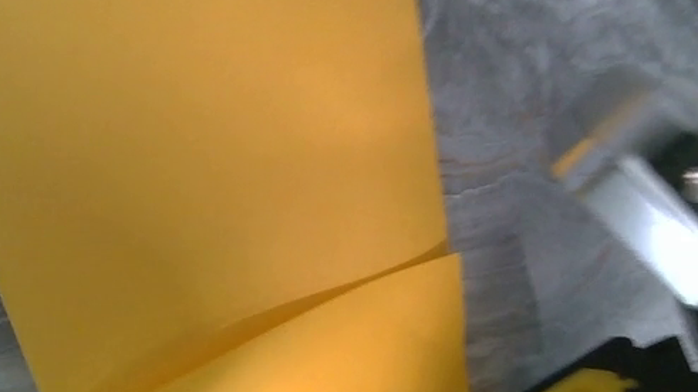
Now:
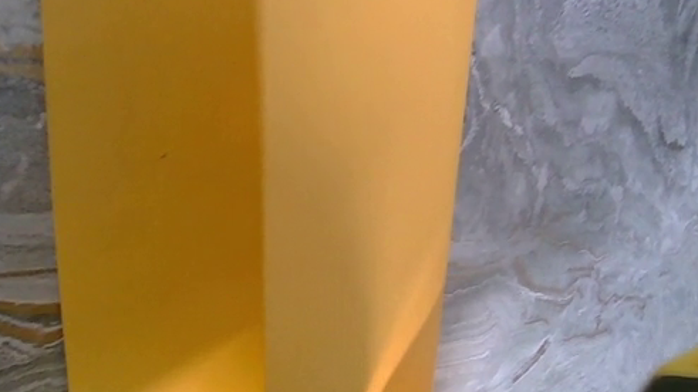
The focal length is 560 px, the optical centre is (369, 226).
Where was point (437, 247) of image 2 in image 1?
[423, 142]
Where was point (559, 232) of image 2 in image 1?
hidden
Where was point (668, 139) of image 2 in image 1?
out of view
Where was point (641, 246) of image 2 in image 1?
out of view
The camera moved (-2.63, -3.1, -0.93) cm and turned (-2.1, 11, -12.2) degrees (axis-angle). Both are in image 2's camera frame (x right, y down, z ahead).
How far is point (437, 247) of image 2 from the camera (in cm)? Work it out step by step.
In image 1: (423, 142)
Lens distortion: small
With the camera's turn undone = (423, 142) rotated by (2.1, -11, 12.2) degrees = (335, 123)
Shift in y = 123 - 247 = -124 px
Pixels from centre = 123 - 226 = -103 px
Depth = (focal length * move down - pixels from centre * move ahead) / shift = (560 * (-3.1) - (-103) * (-0.93)) / (-124) = (-1736 - 95.79) / (-124) = -1831.79 / (-124) = 14.8 cm
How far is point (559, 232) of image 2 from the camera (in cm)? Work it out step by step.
In image 1: hidden, so can't triangulate
Depth by eye ≈ 19.6 cm
